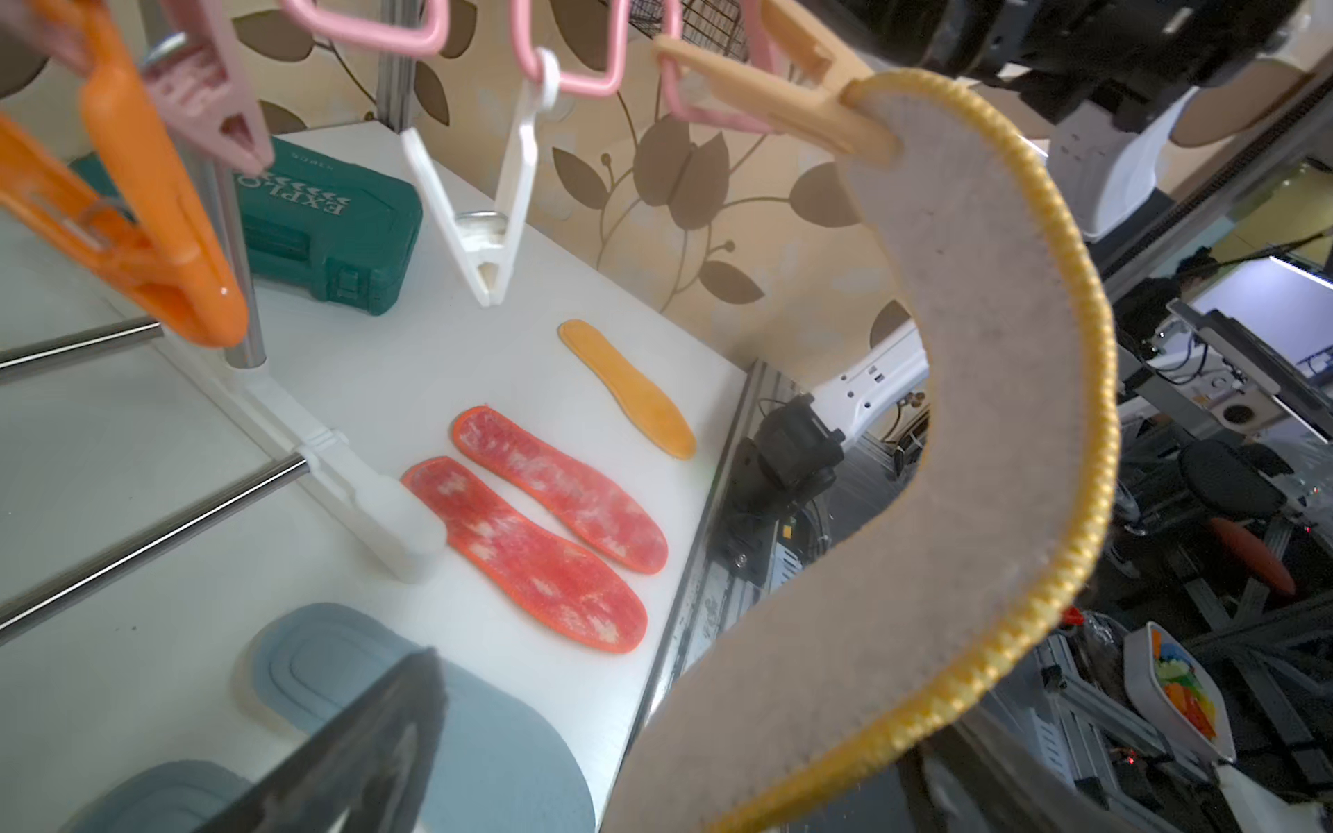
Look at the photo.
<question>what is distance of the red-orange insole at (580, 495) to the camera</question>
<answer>46.6 cm.</answer>
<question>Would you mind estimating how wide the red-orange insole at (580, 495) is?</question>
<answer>Just about 5.7 cm.</answer>
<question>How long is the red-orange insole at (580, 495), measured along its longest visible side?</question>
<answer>24.5 cm, roughly.</answer>
